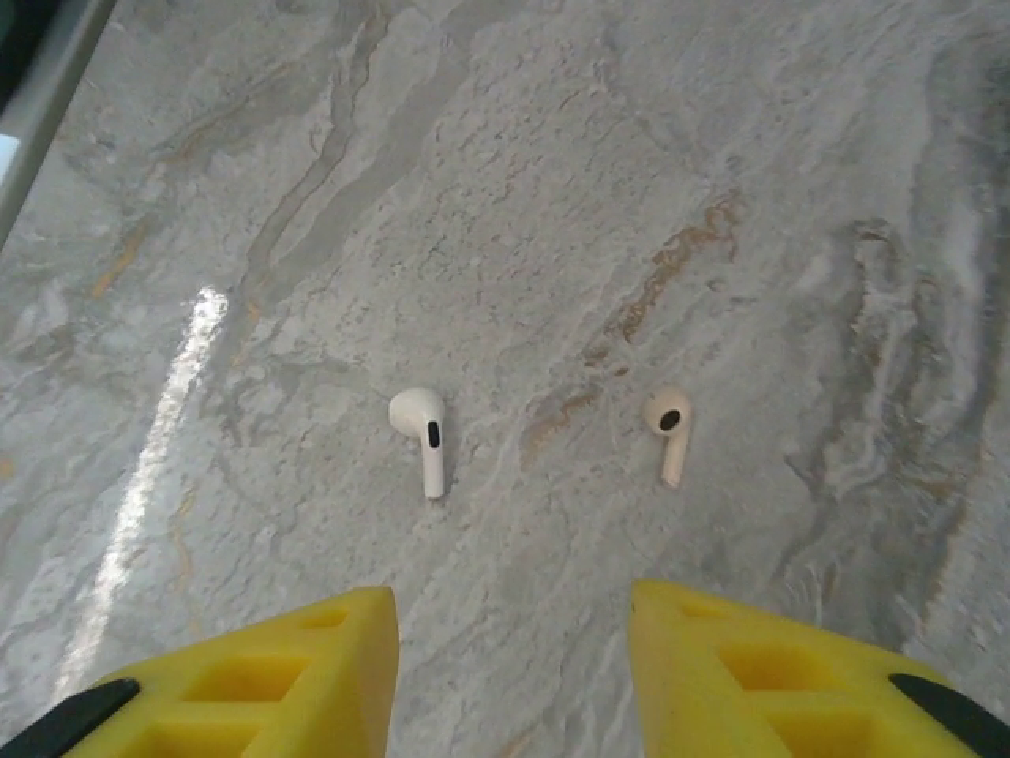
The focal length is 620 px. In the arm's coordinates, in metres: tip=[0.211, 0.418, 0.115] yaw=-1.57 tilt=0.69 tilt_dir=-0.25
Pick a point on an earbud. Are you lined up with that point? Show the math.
Earbud: pixel (668, 406)
Where the gripper would land if it went straight down: (451, 563)
Gap right in the image ≈ 0.062 m
Gap up in the image ≈ 0.045 m
Image right, in the arm's axes = (cos(yaw), sin(yaw)) = (cos(-1.57), sin(-1.57)) = (0.001, -1.000)
Image up, in the arm's axes = (-sin(yaw), cos(yaw)) = (1.000, 0.001)
Move = gap right · image right + gap up · image up = 0.062 · (0.001, -1.000) + 0.045 · (1.000, 0.001) = (0.045, -0.062) m
New position = tip + move = (0.211, 0.418) + (0.045, -0.062) = (0.256, 0.356) m
Length of the move = √(0.045² + (-0.062)²) = 0.077 m
Lined up (within 0.02 m)? 0.077 ≥ 0.02, so no
